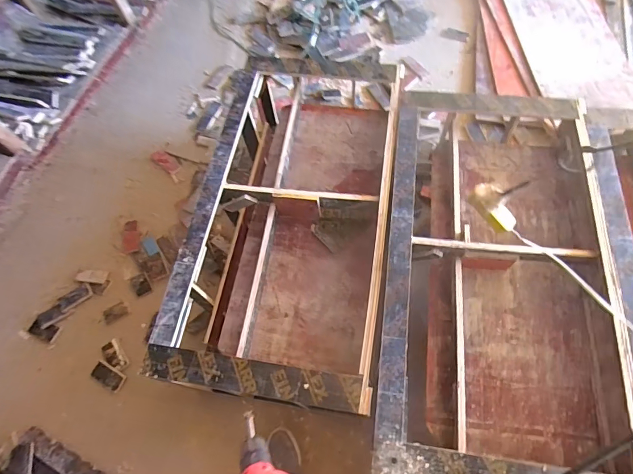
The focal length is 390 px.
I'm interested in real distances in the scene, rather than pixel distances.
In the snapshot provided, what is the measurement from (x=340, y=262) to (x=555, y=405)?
732 mm

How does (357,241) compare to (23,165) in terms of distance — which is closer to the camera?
(357,241)

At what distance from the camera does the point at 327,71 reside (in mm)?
1448

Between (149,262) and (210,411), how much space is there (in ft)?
2.139

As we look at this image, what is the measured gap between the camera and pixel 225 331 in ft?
4.022

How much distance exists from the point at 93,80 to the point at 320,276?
5.675 ft

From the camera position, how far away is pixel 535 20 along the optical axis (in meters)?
2.004

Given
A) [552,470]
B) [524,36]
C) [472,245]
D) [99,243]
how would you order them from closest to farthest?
[552,470], [472,245], [99,243], [524,36]

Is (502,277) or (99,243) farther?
(99,243)

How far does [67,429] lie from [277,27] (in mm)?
2127

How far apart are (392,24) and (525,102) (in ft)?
3.970

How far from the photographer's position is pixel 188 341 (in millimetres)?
1473

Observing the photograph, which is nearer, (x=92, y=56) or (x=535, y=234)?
(x=535, y=234)

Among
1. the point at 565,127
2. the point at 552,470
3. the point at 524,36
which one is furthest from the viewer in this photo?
the point at 524,36

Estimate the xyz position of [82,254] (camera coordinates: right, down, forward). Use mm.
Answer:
(-1017, 78, 1754)

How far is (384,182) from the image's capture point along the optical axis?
1.229 meters

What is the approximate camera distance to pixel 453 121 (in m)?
1.364

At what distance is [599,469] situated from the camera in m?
0.945

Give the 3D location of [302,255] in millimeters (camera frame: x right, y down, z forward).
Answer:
(-44, 62, 1331)

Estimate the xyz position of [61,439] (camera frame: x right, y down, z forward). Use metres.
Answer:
(-0.869, 0.692, 1.381)

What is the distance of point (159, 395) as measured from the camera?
144.3 centimetres

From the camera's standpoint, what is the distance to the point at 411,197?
1.177 meters

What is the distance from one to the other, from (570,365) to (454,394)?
0.358 metres
